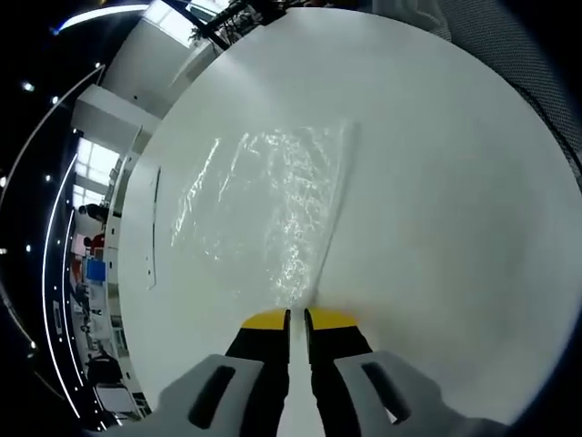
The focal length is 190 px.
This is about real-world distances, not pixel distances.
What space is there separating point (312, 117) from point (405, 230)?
140 mm

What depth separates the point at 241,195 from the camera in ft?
0.661

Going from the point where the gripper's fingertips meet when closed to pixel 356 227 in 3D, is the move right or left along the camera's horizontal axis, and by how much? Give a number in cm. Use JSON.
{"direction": "right", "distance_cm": 4.6}

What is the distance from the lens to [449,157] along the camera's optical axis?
0.104 m

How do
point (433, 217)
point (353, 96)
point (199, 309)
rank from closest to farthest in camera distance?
1. point (433, 217)
2. point (353, 96)
3. point (199, 309)

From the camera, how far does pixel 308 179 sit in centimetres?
16.2

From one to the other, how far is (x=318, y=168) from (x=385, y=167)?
56 mm

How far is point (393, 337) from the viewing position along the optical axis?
0.325 ft

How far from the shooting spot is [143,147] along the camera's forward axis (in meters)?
2.614

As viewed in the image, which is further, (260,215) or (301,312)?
(260,215)

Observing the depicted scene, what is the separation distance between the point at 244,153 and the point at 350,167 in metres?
0.135

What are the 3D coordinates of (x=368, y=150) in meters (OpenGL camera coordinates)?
(0.058, 0.055, -0.140)

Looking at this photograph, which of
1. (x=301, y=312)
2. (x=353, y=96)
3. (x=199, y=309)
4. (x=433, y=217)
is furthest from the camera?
(x=199, y=309)

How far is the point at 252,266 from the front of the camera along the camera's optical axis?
0.172 meters

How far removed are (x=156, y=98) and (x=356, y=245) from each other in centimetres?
509.1

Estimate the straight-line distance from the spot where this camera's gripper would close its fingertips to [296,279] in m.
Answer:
0.023

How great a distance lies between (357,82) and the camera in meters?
0.160

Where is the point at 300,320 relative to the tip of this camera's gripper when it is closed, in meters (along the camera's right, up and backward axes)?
(0.006, -0.029, -0.012)

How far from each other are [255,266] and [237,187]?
0.302 feet

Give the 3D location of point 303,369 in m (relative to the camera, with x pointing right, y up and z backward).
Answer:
(0.006, -0.123, -0.122)

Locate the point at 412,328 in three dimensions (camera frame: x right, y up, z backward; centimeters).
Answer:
(7.7, -7.2, -9.4)

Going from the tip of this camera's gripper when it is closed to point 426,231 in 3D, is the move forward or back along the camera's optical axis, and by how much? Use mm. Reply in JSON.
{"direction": "back", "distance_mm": 19}

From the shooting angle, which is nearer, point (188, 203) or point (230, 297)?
point (230, 297)

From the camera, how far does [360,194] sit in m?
0.136

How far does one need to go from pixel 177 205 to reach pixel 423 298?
1.152ft

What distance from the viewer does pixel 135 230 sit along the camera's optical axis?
1.484ft

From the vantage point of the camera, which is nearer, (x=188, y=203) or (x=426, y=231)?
(x=426, y=231)
